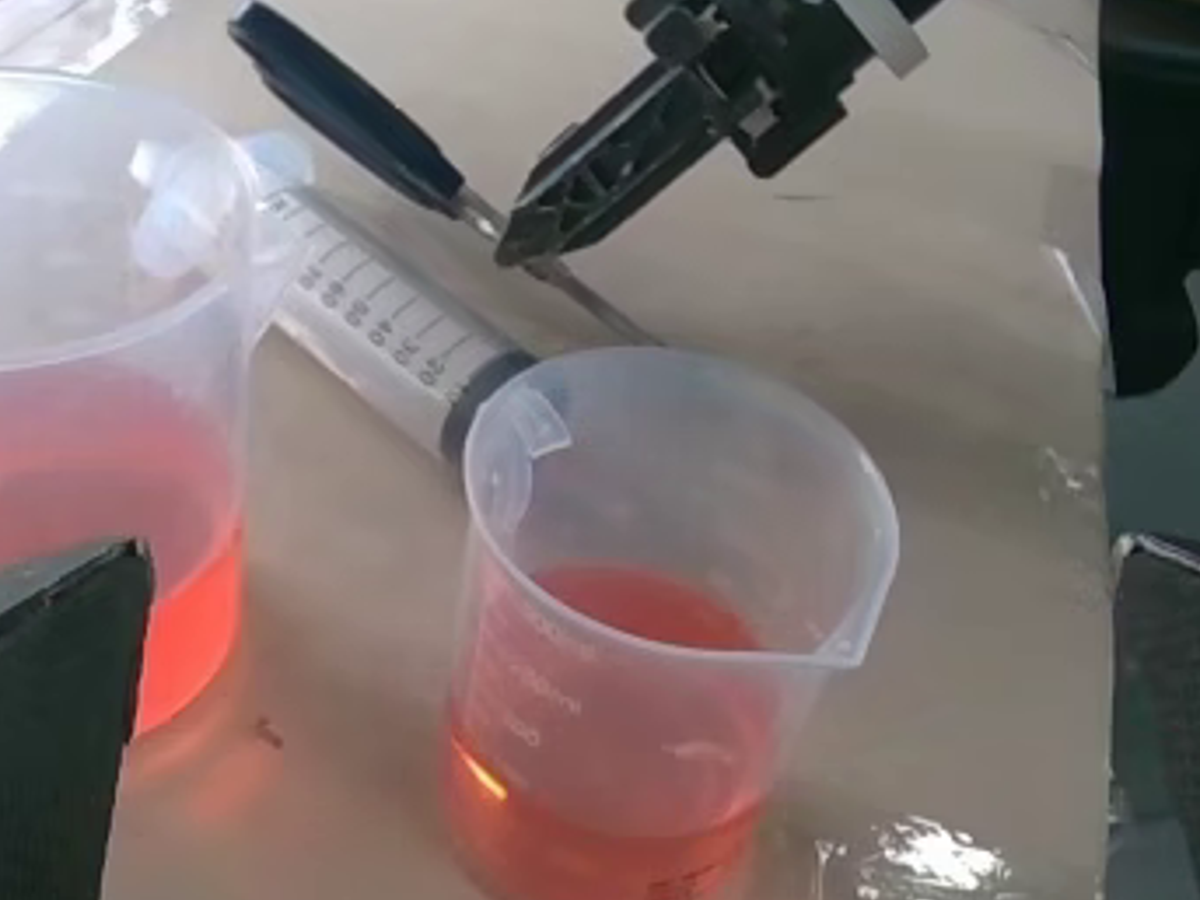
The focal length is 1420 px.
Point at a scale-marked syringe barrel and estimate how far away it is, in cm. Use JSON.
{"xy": [404, 341], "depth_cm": 36.6}
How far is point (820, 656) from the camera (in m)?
0.22
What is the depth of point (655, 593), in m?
0.28
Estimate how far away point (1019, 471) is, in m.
0.39
